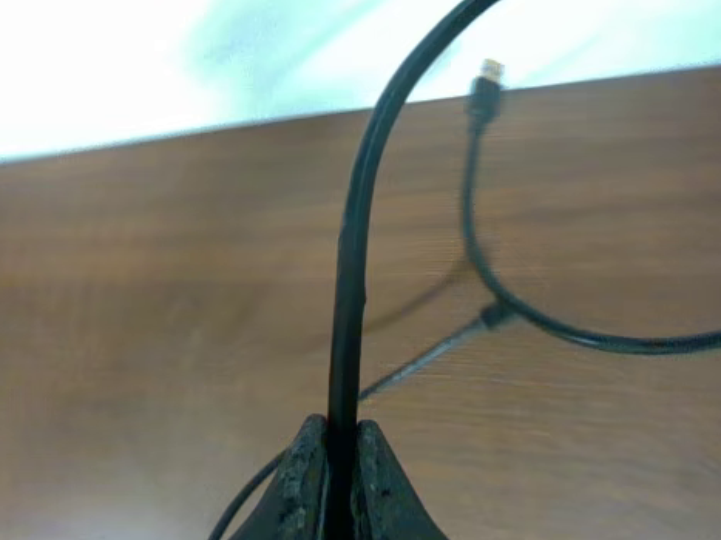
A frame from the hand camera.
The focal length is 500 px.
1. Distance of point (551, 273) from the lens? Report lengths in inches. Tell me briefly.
13.8 inches or so.
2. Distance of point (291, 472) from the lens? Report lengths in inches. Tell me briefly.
2.8 inches or so.
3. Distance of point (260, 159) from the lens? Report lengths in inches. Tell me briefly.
17.7 inches or so.
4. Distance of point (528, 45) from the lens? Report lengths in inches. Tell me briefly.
13.5 inches or so.
